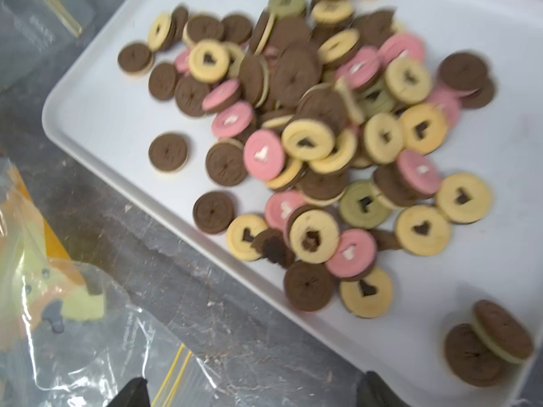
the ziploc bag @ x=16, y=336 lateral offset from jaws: left by 7 inches
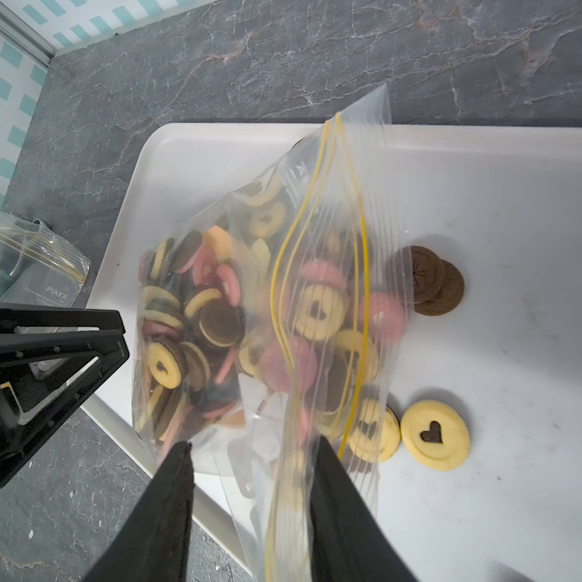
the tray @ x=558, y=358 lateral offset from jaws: right by 6 inches
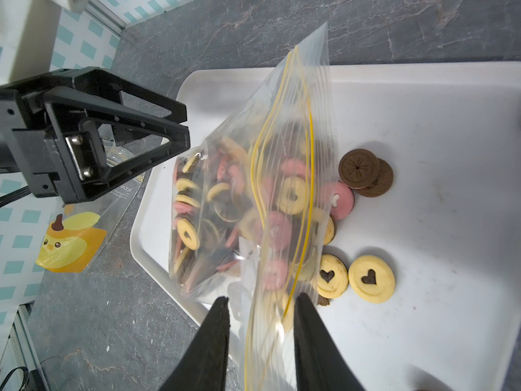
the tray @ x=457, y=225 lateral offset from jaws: right by 5 inches
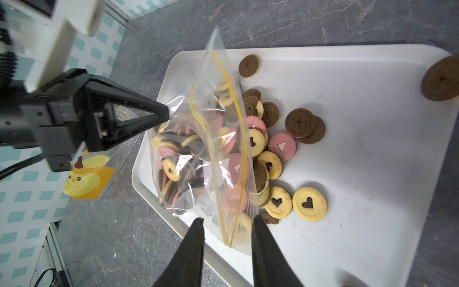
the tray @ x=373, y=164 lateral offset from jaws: right by 5 inches
